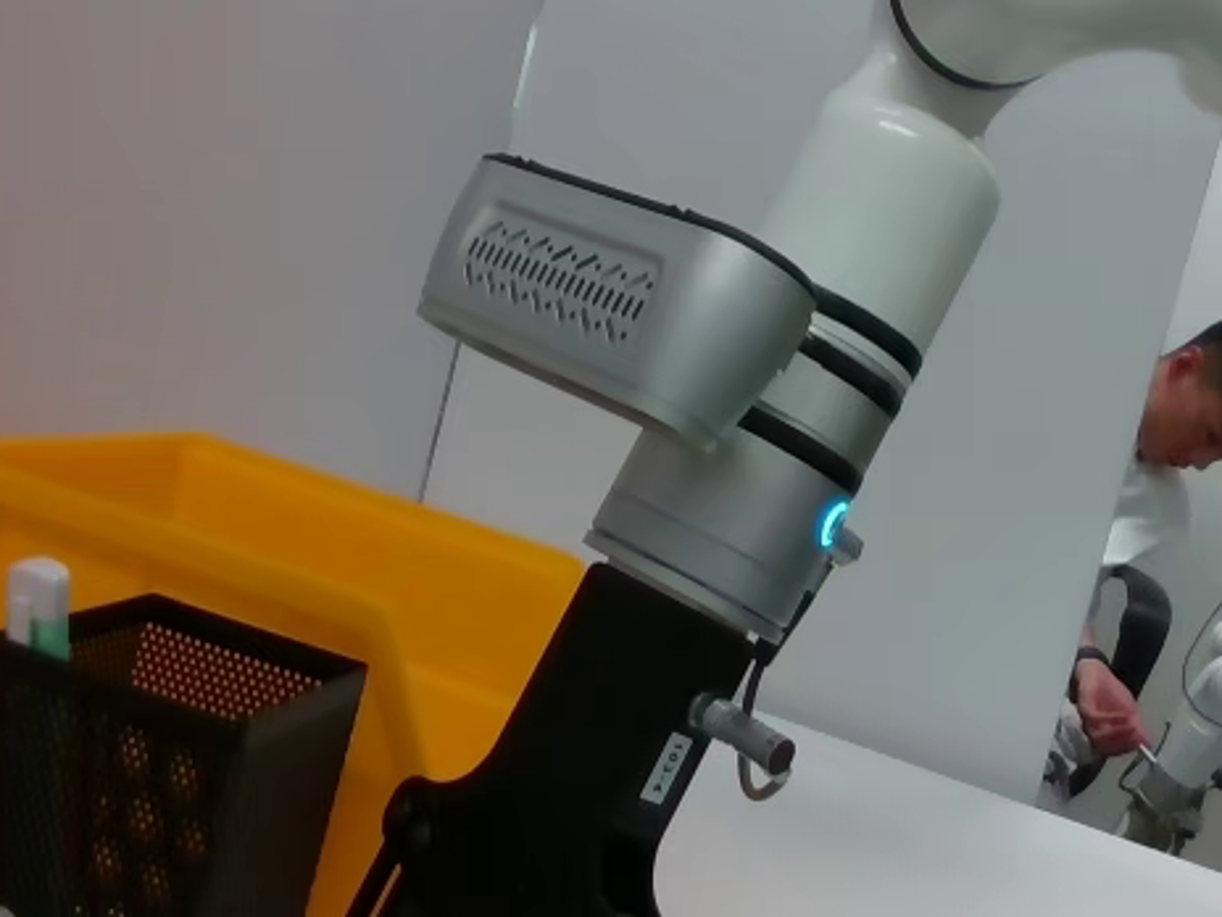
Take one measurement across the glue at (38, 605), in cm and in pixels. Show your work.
Physical size ≈ 2.4 cm
Edges: (38, 557), (38, 649)
Apparent size = 649 - 557 = 92 px
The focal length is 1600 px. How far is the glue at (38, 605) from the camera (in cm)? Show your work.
Distance = focal length × physical size / apparent size = 1600 × 2.4 / 92 = 41.7 cm
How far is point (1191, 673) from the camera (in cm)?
203.8
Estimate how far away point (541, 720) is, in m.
0.408
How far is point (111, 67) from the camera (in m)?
0.644
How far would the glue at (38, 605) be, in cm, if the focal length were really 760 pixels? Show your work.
Distance = focal length × physical size / apparent size = 760 × 2.4 / 92 = 19.8 cm
